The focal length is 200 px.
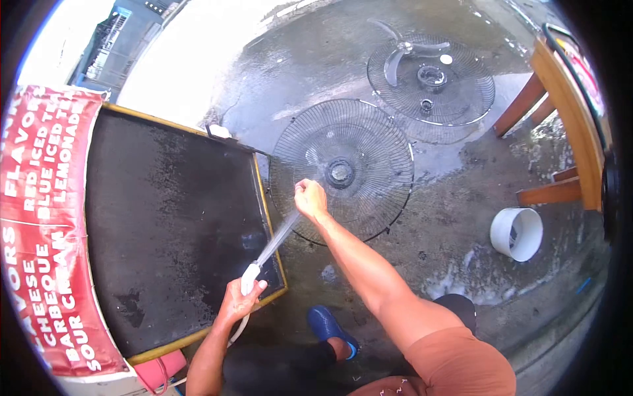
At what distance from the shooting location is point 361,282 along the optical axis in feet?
1.11

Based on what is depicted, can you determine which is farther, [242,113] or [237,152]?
[242,113]

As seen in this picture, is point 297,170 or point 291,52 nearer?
point 297,170

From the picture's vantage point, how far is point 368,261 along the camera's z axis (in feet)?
1.12

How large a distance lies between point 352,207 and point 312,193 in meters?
0.23

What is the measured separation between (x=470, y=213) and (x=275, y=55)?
127.4cm

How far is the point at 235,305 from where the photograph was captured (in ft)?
1.25

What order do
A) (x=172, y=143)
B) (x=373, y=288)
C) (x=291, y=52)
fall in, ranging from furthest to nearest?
(x=291, y=52), (x=172, y=143), (x=373, y=288)

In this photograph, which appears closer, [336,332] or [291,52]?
[336,332]

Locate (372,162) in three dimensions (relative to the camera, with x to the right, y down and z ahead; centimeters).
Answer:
(22.2, -11.4, 66.5)

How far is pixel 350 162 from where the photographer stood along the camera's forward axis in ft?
2.30

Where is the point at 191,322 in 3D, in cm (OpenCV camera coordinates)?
(-27.6, 30.0, 35.1)

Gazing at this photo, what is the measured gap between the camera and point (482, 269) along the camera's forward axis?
45.6 centimetres

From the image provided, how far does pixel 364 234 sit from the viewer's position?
0.64 meters

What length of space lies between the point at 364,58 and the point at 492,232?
2.803 feet

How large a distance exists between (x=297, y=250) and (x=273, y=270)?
0.13 metres

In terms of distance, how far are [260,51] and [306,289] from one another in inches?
56.89

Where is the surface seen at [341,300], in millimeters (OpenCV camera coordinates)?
(124, 382, 660)

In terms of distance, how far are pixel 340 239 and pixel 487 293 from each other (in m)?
0.62

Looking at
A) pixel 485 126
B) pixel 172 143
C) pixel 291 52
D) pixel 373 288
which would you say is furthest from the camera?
pixel 291 52

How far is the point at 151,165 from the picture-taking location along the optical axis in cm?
39.8

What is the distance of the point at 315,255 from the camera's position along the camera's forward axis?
733mm

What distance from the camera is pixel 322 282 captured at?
70.0 cm
